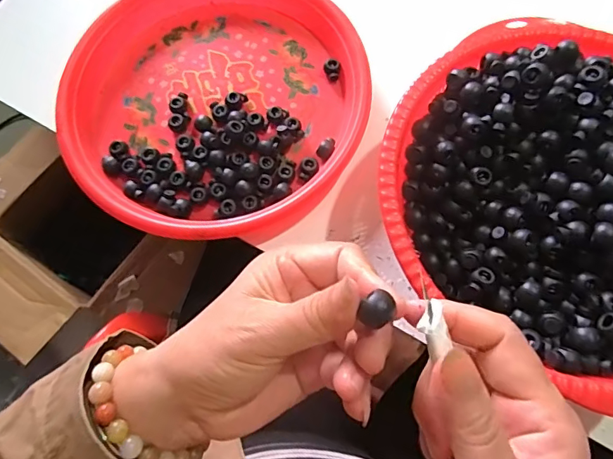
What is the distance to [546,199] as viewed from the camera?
0.282m

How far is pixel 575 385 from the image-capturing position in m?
0.250

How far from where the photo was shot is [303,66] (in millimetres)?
402

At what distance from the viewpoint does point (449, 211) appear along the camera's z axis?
0.308 meters

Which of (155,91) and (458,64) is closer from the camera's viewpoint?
(458,64)

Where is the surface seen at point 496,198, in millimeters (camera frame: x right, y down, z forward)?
(125, -22, 301)

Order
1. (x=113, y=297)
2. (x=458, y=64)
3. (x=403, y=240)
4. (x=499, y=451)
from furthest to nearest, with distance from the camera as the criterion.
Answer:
1. (x=113, y=297)
2. (x=458, y=64)
3. (x=403, y=240)
4. (x=499, y=451)

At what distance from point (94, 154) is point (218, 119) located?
102 mm

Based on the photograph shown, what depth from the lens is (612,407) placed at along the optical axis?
247 millimetres

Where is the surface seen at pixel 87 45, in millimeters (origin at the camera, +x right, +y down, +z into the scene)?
(-190, -160, 387)

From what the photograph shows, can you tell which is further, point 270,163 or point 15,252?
point 15,252

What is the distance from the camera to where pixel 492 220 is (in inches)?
11.85

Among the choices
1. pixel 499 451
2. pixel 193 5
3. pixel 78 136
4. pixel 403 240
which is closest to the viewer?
pixel 499 451

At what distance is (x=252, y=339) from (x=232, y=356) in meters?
0.011

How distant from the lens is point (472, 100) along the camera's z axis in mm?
299

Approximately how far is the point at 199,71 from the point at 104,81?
3.20 inches

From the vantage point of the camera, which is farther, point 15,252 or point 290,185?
point 15,252

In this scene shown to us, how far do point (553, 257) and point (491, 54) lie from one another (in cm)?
14.0

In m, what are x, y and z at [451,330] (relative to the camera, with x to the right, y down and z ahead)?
(0.060, 0.040, 0.196)

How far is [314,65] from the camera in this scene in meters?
0.402

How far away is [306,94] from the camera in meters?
0.396

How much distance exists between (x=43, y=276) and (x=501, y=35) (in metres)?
0.605

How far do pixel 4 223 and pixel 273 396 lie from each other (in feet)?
1.877
